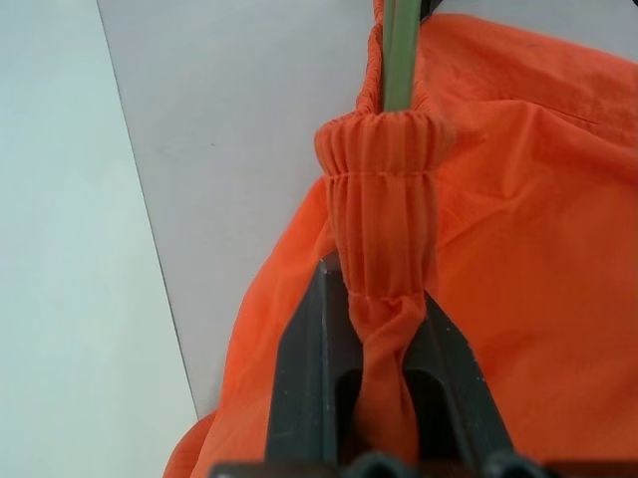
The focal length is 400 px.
Query: Estimate the distance between the camera and the spot at pixel (56, 261). (Unit: meters)
Result: 0.402 m
Query: Which is the more faraway one, the spot at pixel (618, 180) or the gathered waistband at (384, 168)?
Result: the spot at pixel (618, 180)
Query: Estimate the distance between the camera and the spot at pixel (596, 19). (Unit: meters)
Result: 0.273 m
Query: Find the distance between the spot at pixel (97, 397) and the camera. (Unit: meters)
Result: 0.356 m
